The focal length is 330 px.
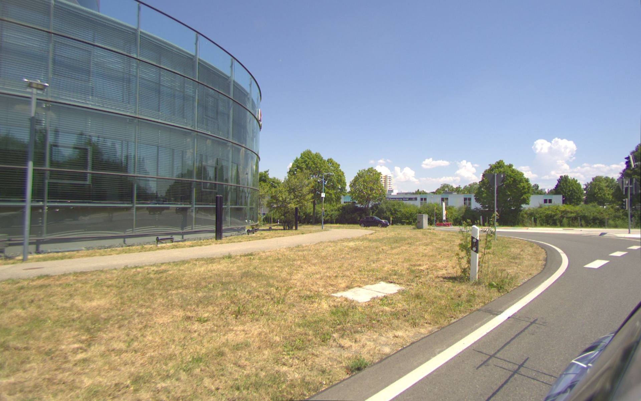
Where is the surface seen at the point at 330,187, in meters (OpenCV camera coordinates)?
(2.55, -1.62, 61.26)

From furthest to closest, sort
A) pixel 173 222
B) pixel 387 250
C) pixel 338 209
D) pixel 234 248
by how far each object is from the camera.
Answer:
pixel 338 209
pixel 173 222
pixel 234 248
pixel 387 250

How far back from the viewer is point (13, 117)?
10822 mm

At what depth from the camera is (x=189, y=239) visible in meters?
14.9

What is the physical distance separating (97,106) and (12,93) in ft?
7.35

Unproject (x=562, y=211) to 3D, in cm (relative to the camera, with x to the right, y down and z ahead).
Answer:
(4110, 232, 5531)

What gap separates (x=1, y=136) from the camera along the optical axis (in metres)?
10.8

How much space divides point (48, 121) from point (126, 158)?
8.39 ft

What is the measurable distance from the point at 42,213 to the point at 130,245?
2.81 metres

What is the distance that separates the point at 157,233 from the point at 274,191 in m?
16.5

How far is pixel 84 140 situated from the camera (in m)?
11.8

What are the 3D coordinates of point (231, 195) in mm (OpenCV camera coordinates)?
(-4429, -49, 17246)

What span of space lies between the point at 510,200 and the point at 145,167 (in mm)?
59418

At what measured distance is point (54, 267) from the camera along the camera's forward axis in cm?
747

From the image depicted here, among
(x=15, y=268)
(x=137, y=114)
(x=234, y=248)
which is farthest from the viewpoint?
(x=137, y=114)

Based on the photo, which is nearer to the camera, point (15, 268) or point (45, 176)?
point (15, 268)

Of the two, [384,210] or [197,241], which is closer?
[197,241]

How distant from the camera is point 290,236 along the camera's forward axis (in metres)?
15.8

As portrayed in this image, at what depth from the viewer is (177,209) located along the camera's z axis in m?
15.0

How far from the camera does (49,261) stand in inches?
333

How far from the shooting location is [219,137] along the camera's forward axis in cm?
1652

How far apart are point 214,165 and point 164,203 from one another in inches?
131

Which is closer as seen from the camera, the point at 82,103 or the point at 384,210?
the point at 82,103
